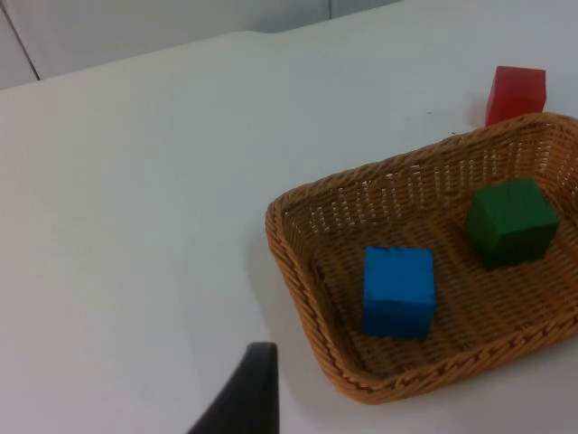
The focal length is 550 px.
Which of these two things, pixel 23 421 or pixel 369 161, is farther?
pixel 369 161

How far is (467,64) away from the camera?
665 millimetres

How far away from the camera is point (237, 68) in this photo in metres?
0.696

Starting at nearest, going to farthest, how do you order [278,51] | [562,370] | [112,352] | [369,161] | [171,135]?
[562,370] → [112,352] → [369,161] → [171,135] → [278,51]

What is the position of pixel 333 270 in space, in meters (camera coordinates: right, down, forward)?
(0.035, 0.037, 0.469)

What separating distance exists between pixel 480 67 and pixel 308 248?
346 mm

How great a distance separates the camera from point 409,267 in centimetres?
40.5

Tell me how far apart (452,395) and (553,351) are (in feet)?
0.282

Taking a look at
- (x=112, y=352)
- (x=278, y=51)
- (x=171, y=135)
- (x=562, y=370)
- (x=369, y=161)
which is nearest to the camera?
(x=562, y=370)

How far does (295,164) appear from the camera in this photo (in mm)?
573

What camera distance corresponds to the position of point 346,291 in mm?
455

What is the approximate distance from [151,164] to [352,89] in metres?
0.248

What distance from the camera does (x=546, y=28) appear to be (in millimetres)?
705

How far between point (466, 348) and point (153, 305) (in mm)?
254

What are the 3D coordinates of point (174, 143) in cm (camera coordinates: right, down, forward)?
(-12.9, -9.2, 60.7)

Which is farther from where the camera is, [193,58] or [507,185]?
[193,58]

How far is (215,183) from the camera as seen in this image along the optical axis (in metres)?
0.561

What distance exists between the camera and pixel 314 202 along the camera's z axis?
0.463m

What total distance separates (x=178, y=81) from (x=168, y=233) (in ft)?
0.809

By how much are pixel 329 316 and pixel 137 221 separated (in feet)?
0.735

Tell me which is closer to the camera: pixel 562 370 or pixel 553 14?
pixel 562 370

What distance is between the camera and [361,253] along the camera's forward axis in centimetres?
48.0

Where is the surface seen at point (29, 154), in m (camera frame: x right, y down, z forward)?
(-0.288, -0.080, 0.611)
